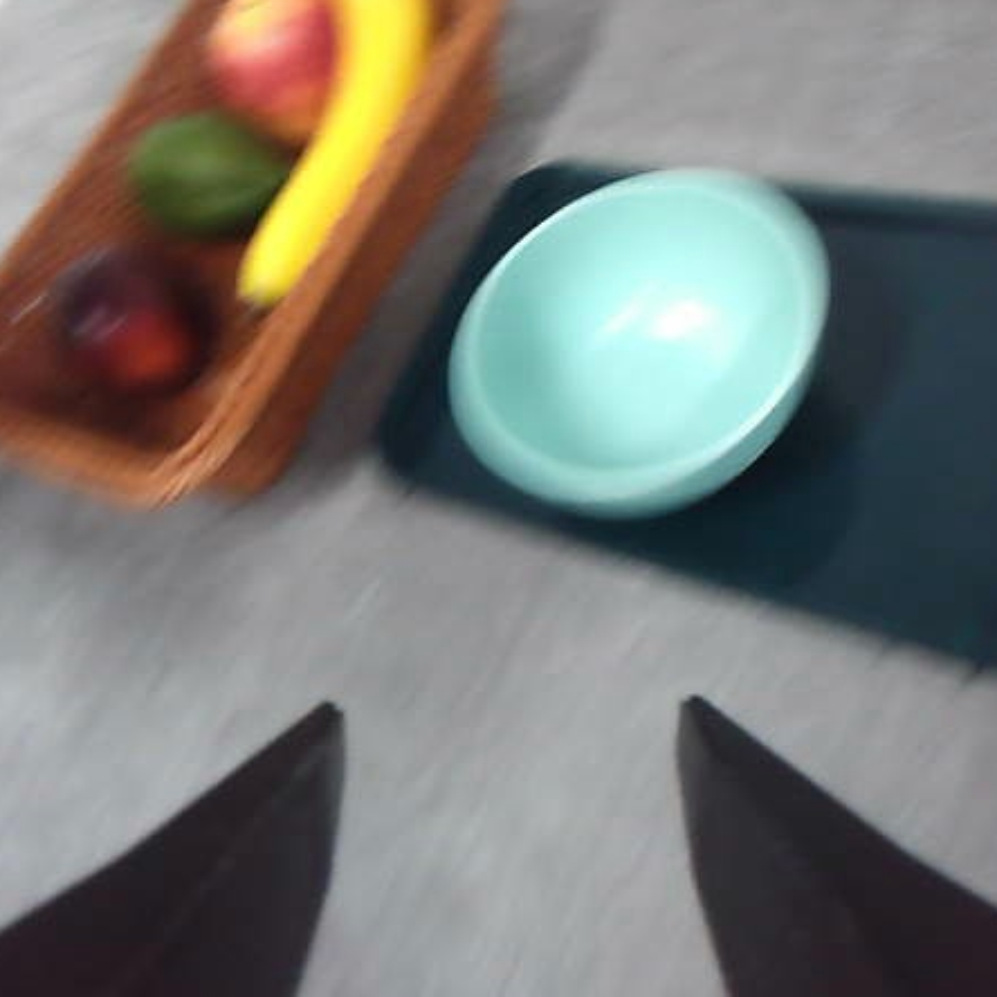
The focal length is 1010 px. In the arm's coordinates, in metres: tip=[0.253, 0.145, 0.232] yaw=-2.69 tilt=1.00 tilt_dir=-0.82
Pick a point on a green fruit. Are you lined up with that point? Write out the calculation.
Green fruit: at (207, 169)
Where the gripper would land if lowered vertically: (814, 960)
Gap right in the picture: about -0.204 m
Gap up in the picture: about 0.328 m
Picture right, in the arm's axes = (cos(yaw), sin(yaw)) = (cos(-2.69), sin(-2.69)) = (-0.900, -0.436)
Picture up, in the arm's axes = (-sin(yaw), cos(yaw)) = (0.436, -0.900)
Move = gap right * picture right + gap up * picture up = -0.204 * (-0.900, -0.436) + 0.328 * (0.436, -0.900) = (0.327, -0.206) m
Target = tip + move = (0.253, 0.145) + (0.327, -0.206) = (0.580, -0.061) m
Length of the move = sqrt(0.327^2 + (-0.206)^2) = 0.386 m
Lined up (within 0.02 m)? 0.386 >= 0.02, so no
